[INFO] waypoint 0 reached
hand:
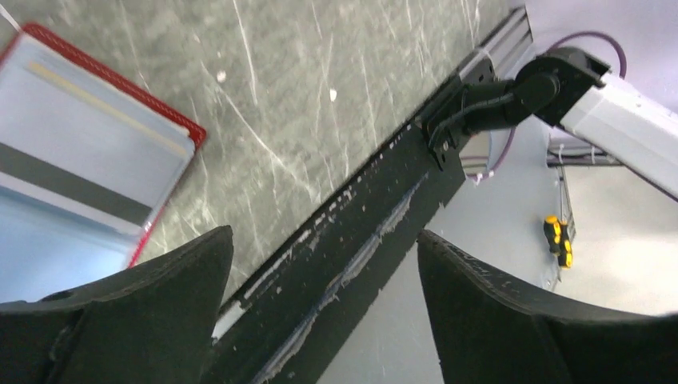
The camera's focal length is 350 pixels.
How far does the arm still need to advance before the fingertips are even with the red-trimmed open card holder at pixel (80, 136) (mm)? ~56 mm
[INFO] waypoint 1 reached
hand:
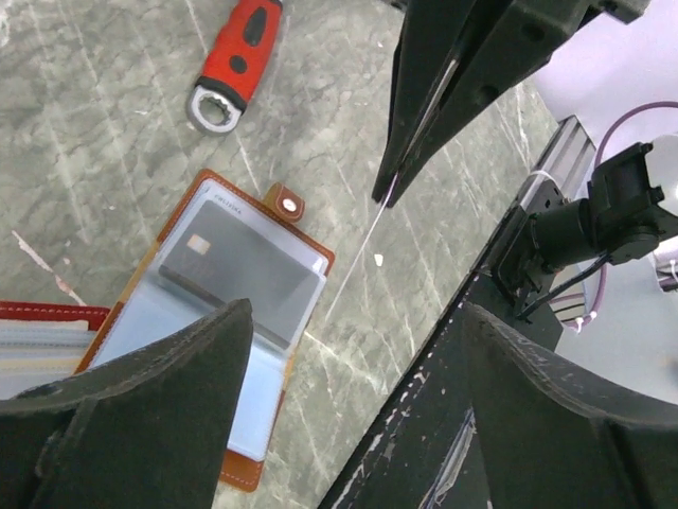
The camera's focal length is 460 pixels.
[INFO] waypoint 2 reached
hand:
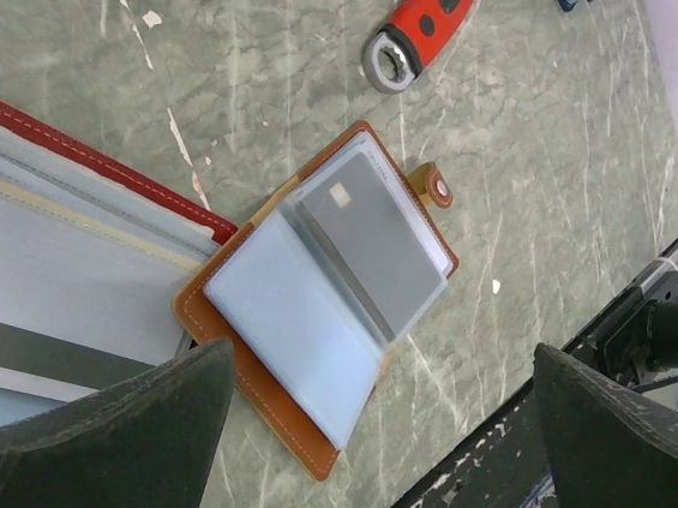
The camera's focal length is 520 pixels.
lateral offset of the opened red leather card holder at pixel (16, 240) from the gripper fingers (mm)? Left 117 mm
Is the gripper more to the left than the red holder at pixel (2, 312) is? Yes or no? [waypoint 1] No
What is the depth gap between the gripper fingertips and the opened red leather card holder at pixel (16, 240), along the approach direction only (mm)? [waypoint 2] ~33 mm
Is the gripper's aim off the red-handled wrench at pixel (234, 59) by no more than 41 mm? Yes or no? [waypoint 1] No
